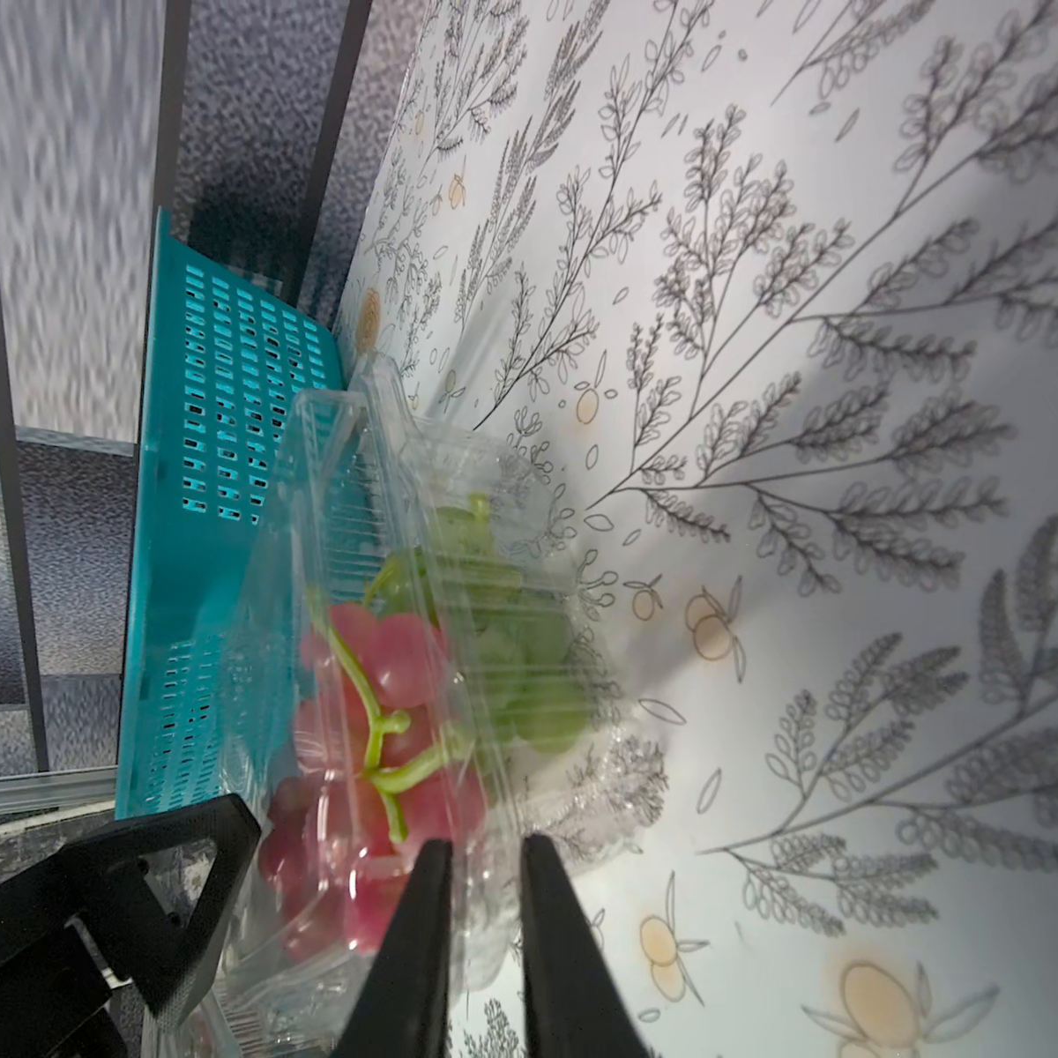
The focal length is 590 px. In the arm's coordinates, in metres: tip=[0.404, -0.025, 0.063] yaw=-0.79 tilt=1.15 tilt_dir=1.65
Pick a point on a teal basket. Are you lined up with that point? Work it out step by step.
Teal basket: at (238, 350)
Going straight down, the gripper lands at: (713, 823)
Offset right in the image ≈ -0.215 m
Offset up in the image ≈ 0.168 m
Image right, in the arm's axes = (cos(yaw), sin(yaw)) = (cos(-0.79), sin(-0.79)) = (0.704, -0.710)
Image up, in the arm's axes = (-sin(yaw), cos(yaw)) = (0.710, 0.704)
Move = offset right * image right + offset up * image up = -0.215 * (0.704, -0.710) + 0.168 * (0.710, 0.704) = (-0.032, 0.271) m
Goal = tip + move = (0.404, -0.025) + (-0.032, 0.271) = (0.372, 0.246) m
Length of the move = sqrt((-0.032)^2 + 0.271^2) = 0.273 m
Lined up (within 0.02 m)? 0.273 >= 0.02, so no
